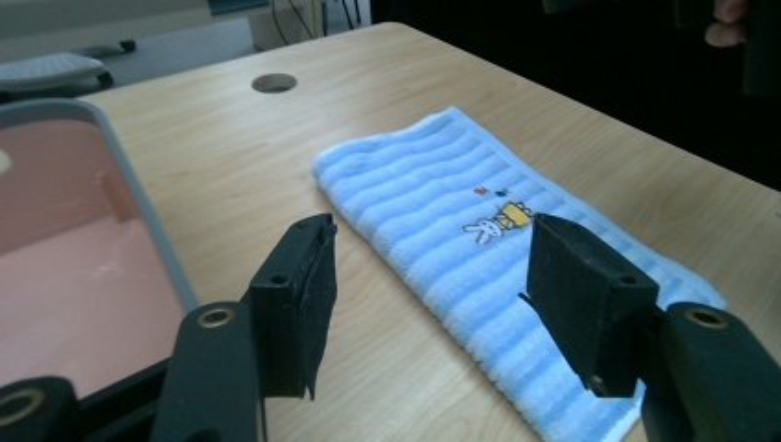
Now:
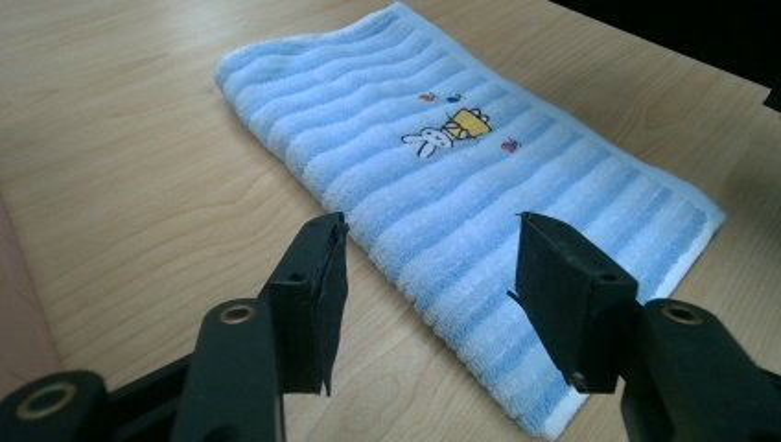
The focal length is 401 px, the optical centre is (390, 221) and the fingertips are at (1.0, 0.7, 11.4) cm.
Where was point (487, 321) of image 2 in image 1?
[538, 380]
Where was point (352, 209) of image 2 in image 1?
[431, 286]
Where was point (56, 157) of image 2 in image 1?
[194, 229]
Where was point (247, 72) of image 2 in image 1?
[340, 167]
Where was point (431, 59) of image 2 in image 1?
[482, 157]
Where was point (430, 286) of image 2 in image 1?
[493, 350]
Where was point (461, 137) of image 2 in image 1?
[509, 227]
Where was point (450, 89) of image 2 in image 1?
[498, 184]
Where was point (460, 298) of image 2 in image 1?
[517, 361]
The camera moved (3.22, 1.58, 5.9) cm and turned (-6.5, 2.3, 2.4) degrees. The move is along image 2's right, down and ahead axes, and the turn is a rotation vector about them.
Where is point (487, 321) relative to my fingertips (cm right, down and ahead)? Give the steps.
Match in image 1: (538, 380)
Lens distortion: small
Corrected for the turn = (538, 380) rotated by (6.5, -2.3, -2.4) degrees = (520, 322)
Disparity in x = 520 - 487 = 33 px
Pixels from centre = 520 - 390 = 130 px
Depth = (focal length · move right - pixels from centre · move ahead) / disparity = (401 · 3.22 - 130 · 5.9) / 33 = (1291.22 - 767) / 33 = 524.22 / 33 = 15.9 cm
Right of the camera = (x - centre x) · depth / focal length = (487 - 390) · 15.9 / 401 = 3.8 cm
Down from the camera = (y - centre y) · depth / focal length = (321 - 221) · 15.9 / 401 = 4.0 cm
Offset = (right, down, depth) - fingertips = (3.8, 4.0, 15.9) - (1.0, 0.7, 11.4) = (2.8, 3.3, 4.5) cm
Would closing now pinch that exact spot? no
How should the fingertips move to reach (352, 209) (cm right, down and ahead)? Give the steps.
Match in image 1: (431, 286)
Lens distortion: small
Corrected for the turn = (431, 286) rotated by (6.5, -2.3, -2.4) degrees = (416, 238)
Disparity in x = 416 - 352 = 64 px
Pixels from centre = 416 - 390 = 26 px
Depth = (focal length · move right - pixels from centre · move ahead) / disparity = (401 · 3.22 - 26 · 5.9) / 64 = (1291.22 - 153.4) / 64 = 1137.82 / 64 = 17.8 cm
Right of the camera = (x - centre x) · depth / focal length = (352 - 390) · 17.8 / 401 = -1.7 cm
Down from the camera = (y - centre y) · depth / focal length = (209 - 221) · 17.8 / 401 = -0.5 cm
Offset = (right, down, depth) - fingertips = (-1.7, -0.5, 17.8) - (1.0, 0.7, 11.4) = (-2.7, -1.2, 6.4) cm
Would closing now pinch that exact spot? no
